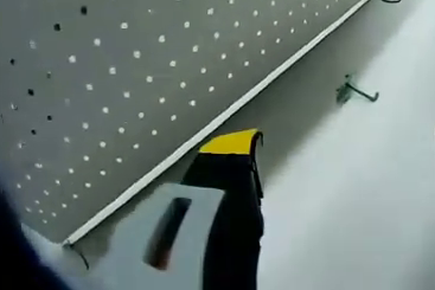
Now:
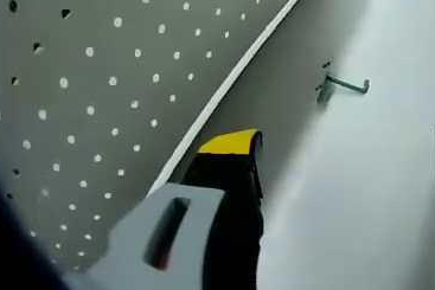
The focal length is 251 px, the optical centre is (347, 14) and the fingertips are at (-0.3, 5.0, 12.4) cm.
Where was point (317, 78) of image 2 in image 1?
[339, 86]
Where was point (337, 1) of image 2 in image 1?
[365, 34]
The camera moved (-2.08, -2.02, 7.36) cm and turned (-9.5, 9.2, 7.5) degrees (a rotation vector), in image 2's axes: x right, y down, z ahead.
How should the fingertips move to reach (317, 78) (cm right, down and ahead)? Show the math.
Match in image 1: (339, 86)
Lens distortion: small
Without the rotation = (339, 86) rotated by (9.5, -9.2, -7.5) degrees = (306, 46)
Parallax in y = 46 - 78 = -32 px
Pixels from centre = 46 - 14 = 32 px
Depth = (focal length × move down - pixels from centre × move ahead) / parallax = (251 × (-2.02) - 32 × 7.36) / (-32) = (-507.02 - 235.52) / (-32) = -742.54 / (-32) = 23.2 cm
Right of the camera ≈ -2.9 cm
Down from the camera ≈ 6.0 cm
Offset = (right, down, depth) - fingertips = (-2.9, 6.0, 23.2) - (-0.3, 5.0, 12.4) = (-2.6, 1.0, 10.8) cm
If I closed now, would that point be between the fingertips? no
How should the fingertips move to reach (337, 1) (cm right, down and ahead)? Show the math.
Match in image 1: (365, 34)
Lens distortion: too large to triangulate
Depth ≈ 32.6 cm
Right of the camera = (x - centre x) × depth / focal length = (337 - 347) × 32.6 / 251 = -1.3 cm
Down from the camera = (y - centre y) × depth / focal length = (1 - 14) × 32.6 / 251 = -1.7 cm
Offset = (right, down, depth) - fingertips = (-1.3, -1.7, 32.6) - (-0.3, 5.0, 12.4) = (-1.0, -6.7, 20.2) cm
If I closed now, would that point be between the fingertips? no
